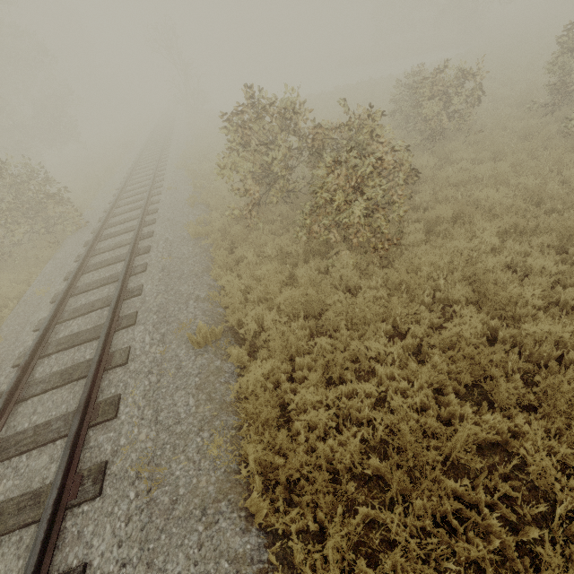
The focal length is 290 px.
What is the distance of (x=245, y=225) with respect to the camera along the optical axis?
9.29m

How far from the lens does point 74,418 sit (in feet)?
13.8

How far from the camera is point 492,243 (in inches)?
226

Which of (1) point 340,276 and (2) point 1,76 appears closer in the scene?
(1) point 340,276

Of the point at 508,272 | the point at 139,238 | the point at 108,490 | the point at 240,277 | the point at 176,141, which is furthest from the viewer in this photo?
the point at 176,141

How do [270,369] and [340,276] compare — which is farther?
[340,276]

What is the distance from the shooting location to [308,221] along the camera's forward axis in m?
6.84

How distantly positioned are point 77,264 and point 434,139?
1279 cm

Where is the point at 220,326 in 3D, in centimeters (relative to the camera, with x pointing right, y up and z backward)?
(-124, -74, -531)

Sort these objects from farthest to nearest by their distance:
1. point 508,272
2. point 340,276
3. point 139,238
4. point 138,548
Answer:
point 139,238 > point 340,276 > point 508,272 > point 138,548

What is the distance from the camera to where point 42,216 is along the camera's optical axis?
11930 mm

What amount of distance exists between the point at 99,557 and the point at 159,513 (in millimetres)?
633

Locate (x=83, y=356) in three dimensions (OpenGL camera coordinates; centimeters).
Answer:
(-393, -134, -555)

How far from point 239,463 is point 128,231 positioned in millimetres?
8791

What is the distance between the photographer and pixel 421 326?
4875 mm

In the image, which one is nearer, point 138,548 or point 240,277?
point 138,548

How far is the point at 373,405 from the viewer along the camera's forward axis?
4.32 meters

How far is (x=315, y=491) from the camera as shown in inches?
133

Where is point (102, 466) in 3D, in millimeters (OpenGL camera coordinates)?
(-2408, -2350, -3750)

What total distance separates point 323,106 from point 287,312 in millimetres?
19529

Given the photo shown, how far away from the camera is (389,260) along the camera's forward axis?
6.58m

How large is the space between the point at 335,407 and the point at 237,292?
3187 millimetres
